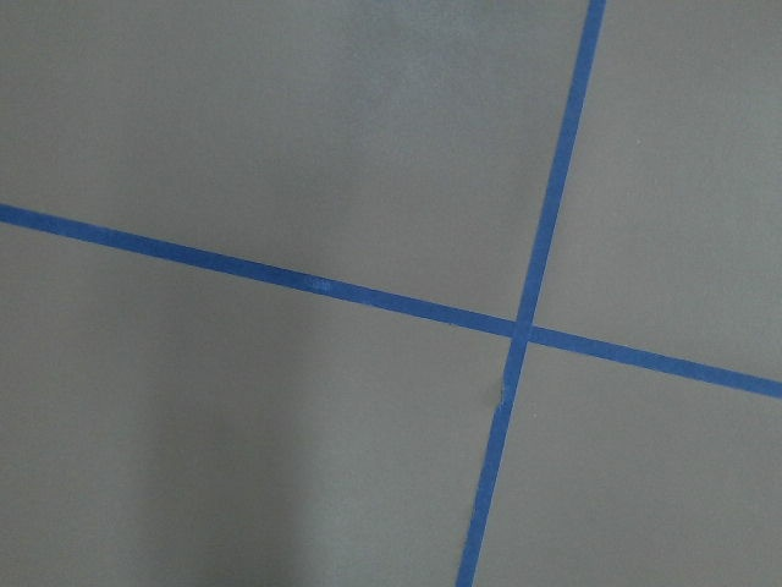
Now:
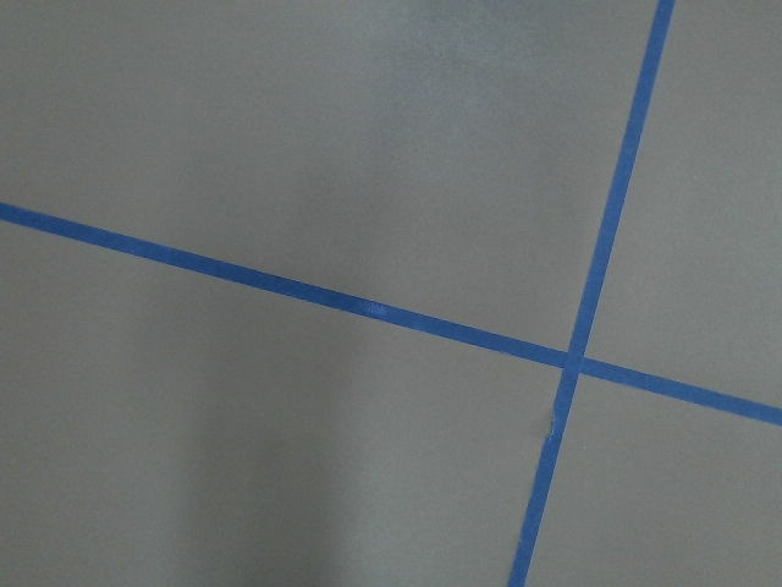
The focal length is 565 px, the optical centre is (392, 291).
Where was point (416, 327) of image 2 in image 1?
[362, 301]
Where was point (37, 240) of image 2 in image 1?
out of view
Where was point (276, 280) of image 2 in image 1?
[217, 258]
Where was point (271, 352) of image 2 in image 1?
[215, 332]
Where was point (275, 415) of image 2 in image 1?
[222, 395]
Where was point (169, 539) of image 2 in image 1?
[118, 525]
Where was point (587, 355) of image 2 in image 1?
[535, 323]
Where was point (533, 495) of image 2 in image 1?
[485, 464]
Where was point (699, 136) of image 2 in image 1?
[642, 100]
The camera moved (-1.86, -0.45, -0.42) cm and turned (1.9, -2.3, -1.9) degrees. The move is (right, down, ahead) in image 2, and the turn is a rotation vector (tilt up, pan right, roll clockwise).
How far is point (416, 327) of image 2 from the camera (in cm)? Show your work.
In image 1: (362, 301)
Lens distortion: small
Without the rotation = (362, 301) rotated by (-1.9, 2.3, 1.9) degrees = (384, 319)
Parallax in x = 384 - 416 = -32 px
Pixels from centre = 384 - 392 = -8 px
Depth = (focal length * move right - pixels from centre * move ahead) / parallax = (565 * (-1.86) - (-8) * (-0.42)) / (-32) = (-1050.9 - 3.36) / (-32) = -1054.26 / (-32) = 32.9 cm
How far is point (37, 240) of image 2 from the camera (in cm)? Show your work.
In image 1: out of view, so can't triangulate
Depth by eye: about 32.9 cm
